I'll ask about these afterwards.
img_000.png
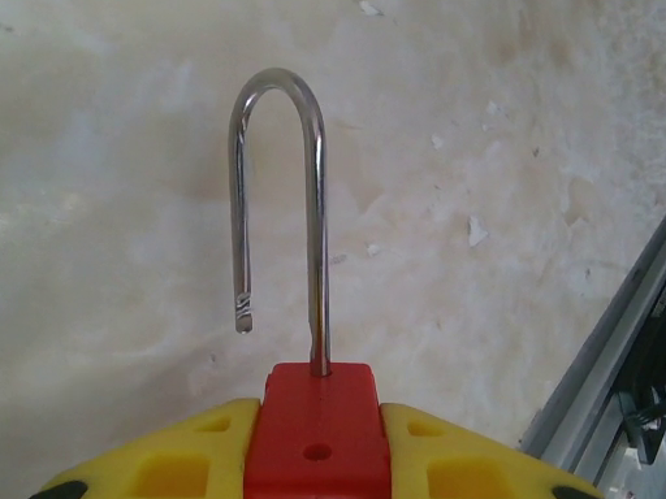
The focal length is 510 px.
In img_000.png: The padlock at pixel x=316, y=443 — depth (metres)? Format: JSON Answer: {"estimate_m": 0.073}
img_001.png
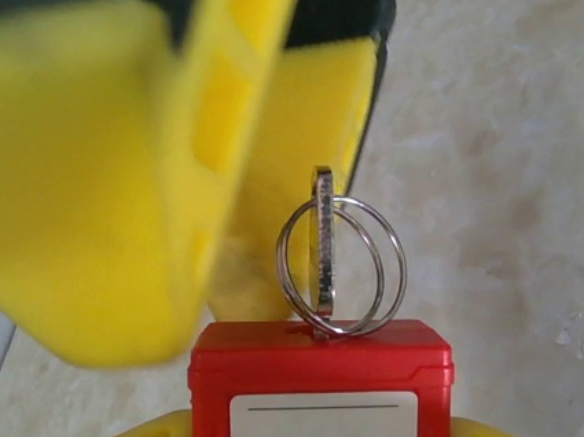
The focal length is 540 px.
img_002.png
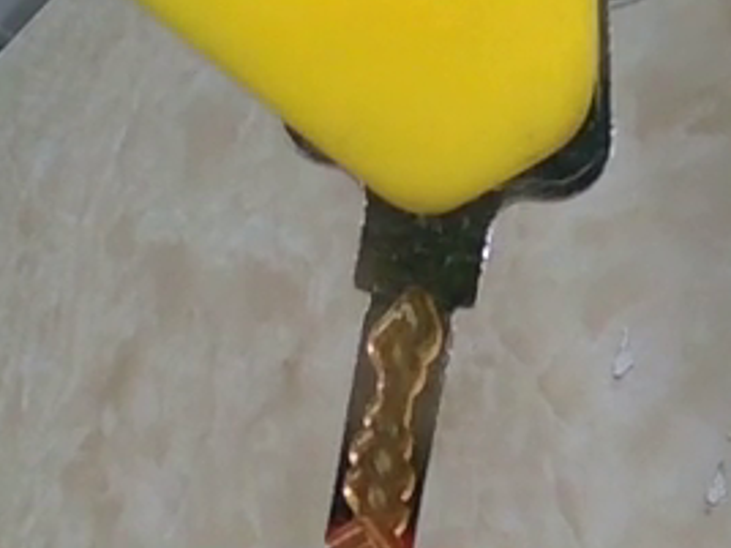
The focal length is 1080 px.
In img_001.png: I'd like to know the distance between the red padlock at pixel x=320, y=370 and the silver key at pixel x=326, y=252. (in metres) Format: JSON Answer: {"estimate_m": 0.019}
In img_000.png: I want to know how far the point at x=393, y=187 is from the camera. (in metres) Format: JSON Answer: {"estimate_m": 0.177}
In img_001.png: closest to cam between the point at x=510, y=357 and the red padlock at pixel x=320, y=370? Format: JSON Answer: {"estimate": "red padlock at pixel x=320, y=370"}
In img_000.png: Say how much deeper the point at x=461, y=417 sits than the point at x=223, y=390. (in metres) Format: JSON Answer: {"estimate_m": 0.074}
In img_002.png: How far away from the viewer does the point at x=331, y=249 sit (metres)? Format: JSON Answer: {"estimate_m": 0.446}
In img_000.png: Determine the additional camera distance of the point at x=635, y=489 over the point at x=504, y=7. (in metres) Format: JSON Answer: {"estimate_m": 0.103}
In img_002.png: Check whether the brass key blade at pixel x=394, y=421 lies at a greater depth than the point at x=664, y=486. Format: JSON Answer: {"estimate": false}
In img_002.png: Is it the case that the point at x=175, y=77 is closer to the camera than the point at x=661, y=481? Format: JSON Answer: {"estimate": false}
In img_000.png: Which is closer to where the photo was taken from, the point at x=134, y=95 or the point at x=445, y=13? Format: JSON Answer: {"estimate": "point at x=134, y=95"}
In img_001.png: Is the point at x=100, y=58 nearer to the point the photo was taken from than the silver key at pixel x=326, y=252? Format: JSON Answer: {"estimate": true}
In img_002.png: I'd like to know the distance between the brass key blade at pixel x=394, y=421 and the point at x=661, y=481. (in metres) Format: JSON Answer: {"estimate_m": 0.241}
